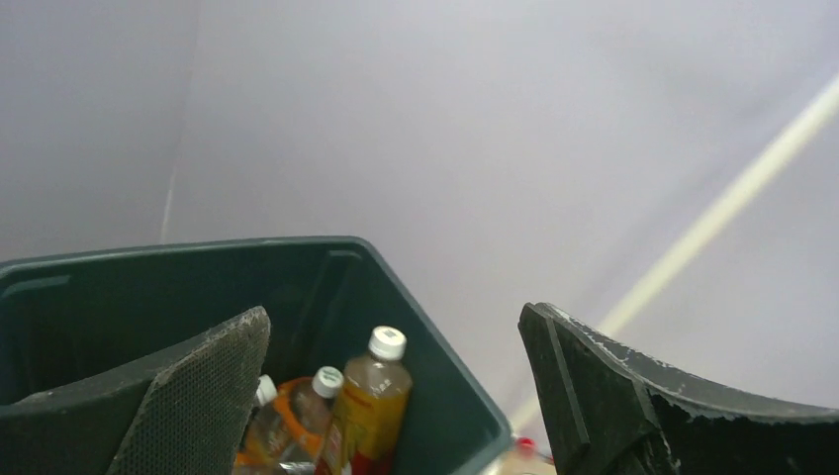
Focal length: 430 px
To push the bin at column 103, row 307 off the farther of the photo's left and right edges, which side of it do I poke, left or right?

Left.

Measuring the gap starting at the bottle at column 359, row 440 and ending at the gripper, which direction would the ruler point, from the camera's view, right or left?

Right.

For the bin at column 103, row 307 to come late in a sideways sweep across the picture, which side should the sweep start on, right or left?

Right.

